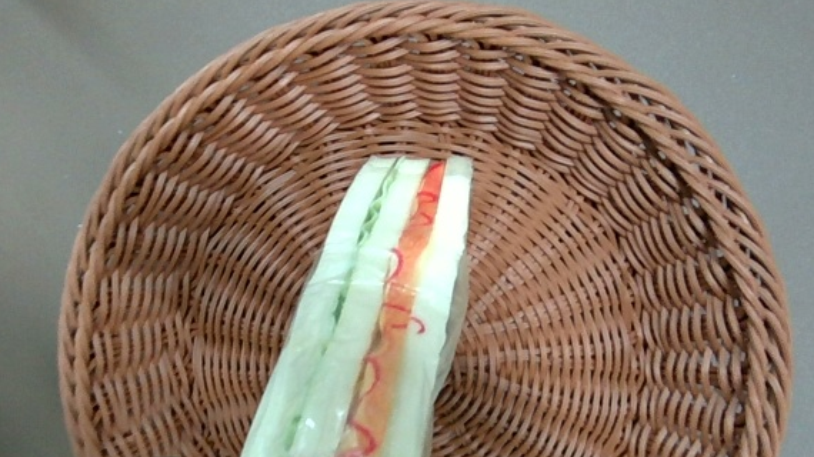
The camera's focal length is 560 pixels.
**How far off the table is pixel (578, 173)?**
It's 1.9 cm up.

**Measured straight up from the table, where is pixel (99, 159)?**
It's 0.0 cm up.

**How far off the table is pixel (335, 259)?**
Its height is 8.0 cm.

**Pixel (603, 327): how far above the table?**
It's 1.6 cm up.

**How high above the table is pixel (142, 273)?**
It's 3.4 cm up.

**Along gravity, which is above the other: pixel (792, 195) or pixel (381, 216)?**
Pixel (381, 216) is higher.

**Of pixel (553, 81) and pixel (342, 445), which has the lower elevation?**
Pixel (553, 81) is lower.

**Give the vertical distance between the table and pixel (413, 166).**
It's 4.0 cm up.

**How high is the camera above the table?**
The camera is at 27.1 cm.

